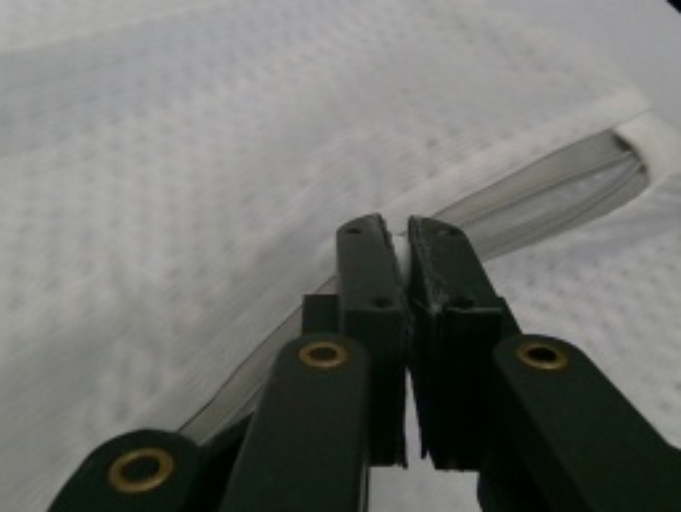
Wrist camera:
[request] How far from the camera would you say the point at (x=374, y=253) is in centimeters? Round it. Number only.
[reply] 10
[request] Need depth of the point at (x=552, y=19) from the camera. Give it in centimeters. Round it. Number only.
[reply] 27
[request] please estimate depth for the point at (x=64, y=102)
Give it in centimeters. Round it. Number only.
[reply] 15
